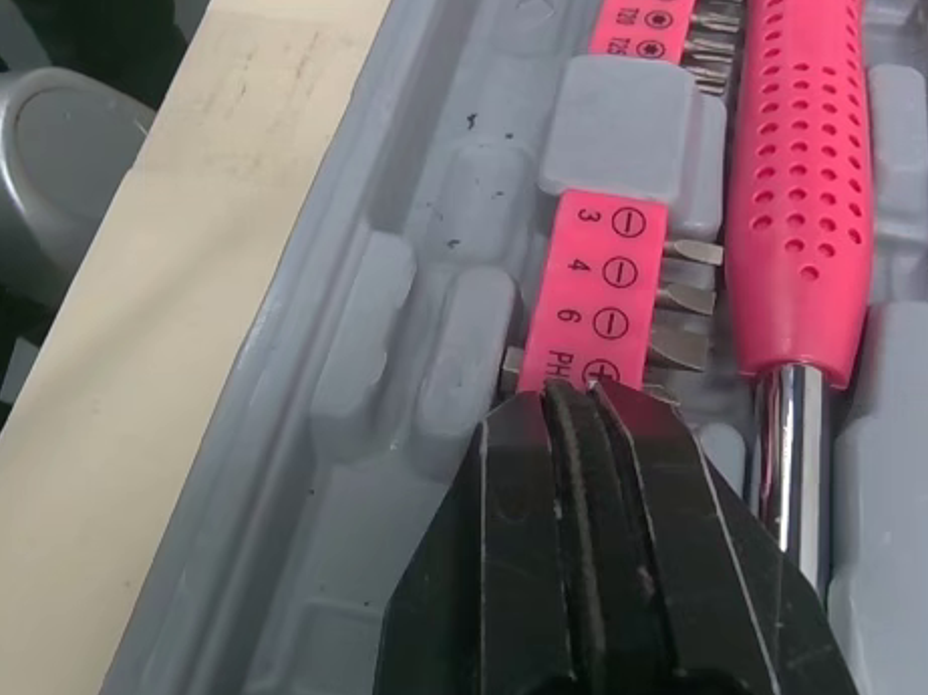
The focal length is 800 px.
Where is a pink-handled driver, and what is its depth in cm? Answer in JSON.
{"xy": [790, 123], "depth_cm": 11.7}
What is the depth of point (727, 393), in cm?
10.7
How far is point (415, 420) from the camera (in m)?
0.102
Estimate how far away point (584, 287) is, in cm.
10.5
